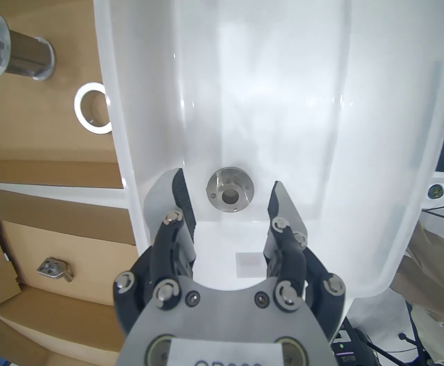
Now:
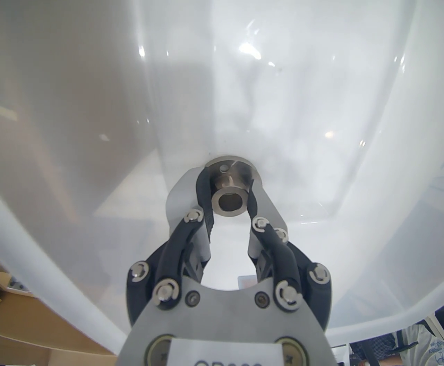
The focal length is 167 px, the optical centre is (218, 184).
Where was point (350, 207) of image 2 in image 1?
[329, 211]
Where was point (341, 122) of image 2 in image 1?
[306, 144]
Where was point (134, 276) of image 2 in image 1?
on the gripper
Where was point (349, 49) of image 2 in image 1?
[303, 99]
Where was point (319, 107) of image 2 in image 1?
[289, 134]
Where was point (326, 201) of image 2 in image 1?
[307, 204]
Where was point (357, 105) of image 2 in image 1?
[316, 132]
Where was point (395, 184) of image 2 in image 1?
[364, 191]
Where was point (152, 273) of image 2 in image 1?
on the gripper
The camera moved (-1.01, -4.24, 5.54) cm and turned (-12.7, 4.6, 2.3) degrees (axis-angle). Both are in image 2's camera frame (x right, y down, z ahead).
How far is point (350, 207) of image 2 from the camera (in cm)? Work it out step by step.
Same point in image 1: (329, 211)
Lens distortion: small
Corrected for the turn = (329, 211) rotated by (12.7, -4.6, -2.3) degrees = (310, 169)
Shift in x = 310 - 350 = -40 px
Pixels from centre = 310 - 218 = 92 px
Depth = (focal length * move right - pixels from centre * move ahead) / shift = (167 * (-1.01) - 92 * 5.54) / (-40) = (-168.67 - 509.68) / (-40) = -678.35 / (-40) = 17.0 cm
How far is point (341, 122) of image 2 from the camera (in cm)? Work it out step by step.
Same point in image 1: (306, 144)
Lens distortion: too large to triangulate
Estimated depth: about 11.9 cm
